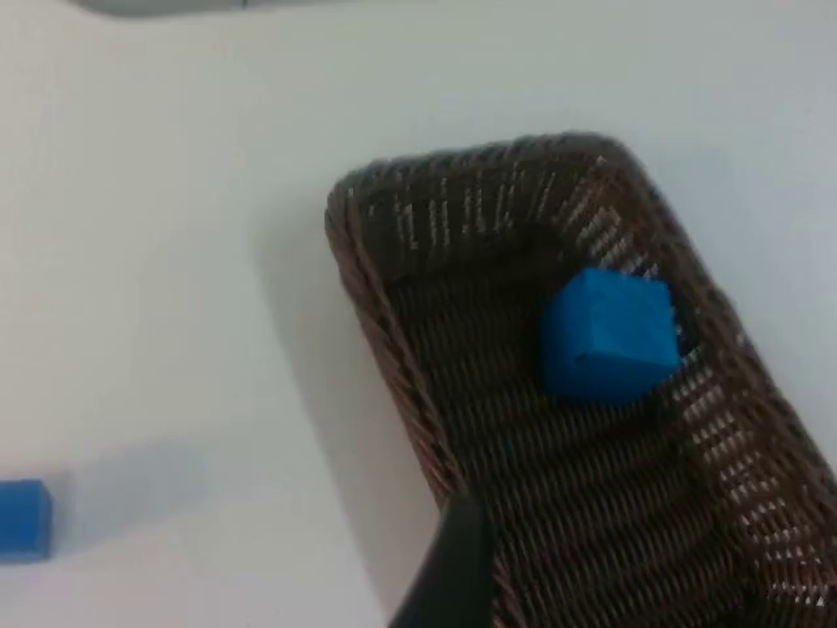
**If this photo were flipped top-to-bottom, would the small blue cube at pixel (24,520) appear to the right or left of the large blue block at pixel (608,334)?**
left

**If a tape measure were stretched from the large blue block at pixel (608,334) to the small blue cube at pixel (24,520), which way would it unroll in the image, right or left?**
left

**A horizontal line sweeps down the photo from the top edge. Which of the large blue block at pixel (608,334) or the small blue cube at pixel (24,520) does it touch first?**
the large blue block

